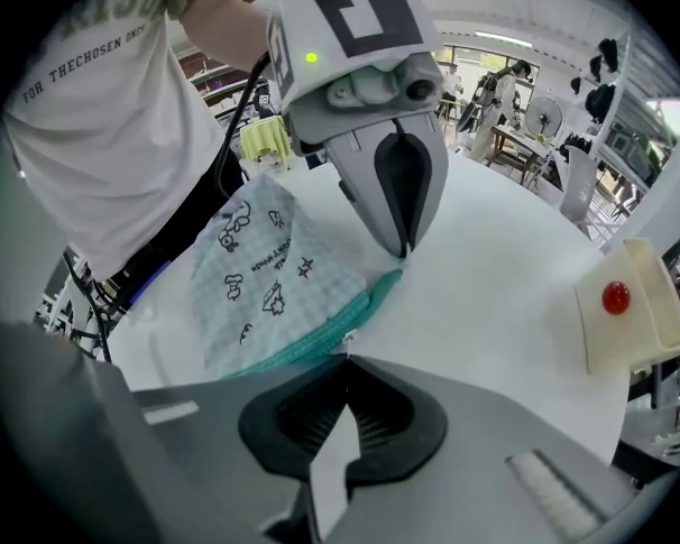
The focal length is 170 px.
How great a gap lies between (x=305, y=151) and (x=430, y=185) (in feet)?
0.31

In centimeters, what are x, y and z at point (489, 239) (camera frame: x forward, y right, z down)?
(14.9, 16.9, -3.7)

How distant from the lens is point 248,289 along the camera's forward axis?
0.13 meters

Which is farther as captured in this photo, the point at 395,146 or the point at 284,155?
the point at 284,155

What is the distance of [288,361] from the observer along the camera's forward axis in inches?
3.96

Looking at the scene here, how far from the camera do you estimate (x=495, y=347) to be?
0.311 feet

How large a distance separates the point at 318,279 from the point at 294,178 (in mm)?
221

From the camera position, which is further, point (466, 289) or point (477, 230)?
point (477, 230)

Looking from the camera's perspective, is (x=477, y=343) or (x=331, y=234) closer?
(x=477, y=343)

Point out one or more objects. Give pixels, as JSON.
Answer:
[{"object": "shirt", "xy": [100, 125]}]

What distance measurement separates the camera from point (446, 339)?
0.350ft

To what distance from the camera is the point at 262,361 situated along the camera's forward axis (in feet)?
0.33

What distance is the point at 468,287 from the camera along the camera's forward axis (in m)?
0.12

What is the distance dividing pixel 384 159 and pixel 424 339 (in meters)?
0.13

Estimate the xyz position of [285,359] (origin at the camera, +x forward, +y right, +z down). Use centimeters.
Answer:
(10.1, -3.6, 5.7)

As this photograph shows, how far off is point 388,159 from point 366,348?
13.5 cm

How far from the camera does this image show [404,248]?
13.0 centimetres

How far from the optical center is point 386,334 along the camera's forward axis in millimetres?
116
